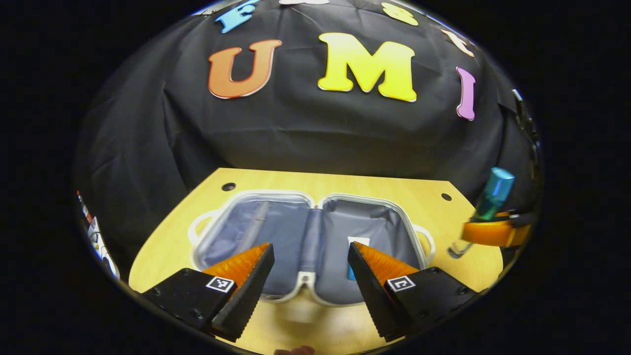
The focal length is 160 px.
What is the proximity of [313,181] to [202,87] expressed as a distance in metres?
0.646

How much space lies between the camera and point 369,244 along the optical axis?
0.320m

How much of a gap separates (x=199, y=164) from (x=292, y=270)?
69.7cm

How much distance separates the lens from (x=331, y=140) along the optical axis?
53.8 cm

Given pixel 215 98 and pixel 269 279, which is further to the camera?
pixel 215 98

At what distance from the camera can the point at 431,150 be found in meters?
0.523

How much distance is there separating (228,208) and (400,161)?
620 millimetres

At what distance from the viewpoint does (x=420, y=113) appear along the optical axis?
0.441m

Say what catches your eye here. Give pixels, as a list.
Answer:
- suitcase (315,288)
- bottle (485,209)
- yellow table (162,251)
- tube (351,272)

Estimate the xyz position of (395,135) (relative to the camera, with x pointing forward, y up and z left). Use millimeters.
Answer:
(501, 186, -296)

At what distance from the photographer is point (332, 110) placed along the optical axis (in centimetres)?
47.5

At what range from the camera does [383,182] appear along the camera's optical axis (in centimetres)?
58.3

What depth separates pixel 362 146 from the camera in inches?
21.29

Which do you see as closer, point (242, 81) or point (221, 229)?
point (221, 229)

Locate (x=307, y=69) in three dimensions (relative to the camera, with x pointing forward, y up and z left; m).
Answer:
(0.403, 0.419, 0.020)

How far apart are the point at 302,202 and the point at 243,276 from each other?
11.86 inches

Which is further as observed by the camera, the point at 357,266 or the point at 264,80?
the point at 264,80

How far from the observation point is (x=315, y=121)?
502mm
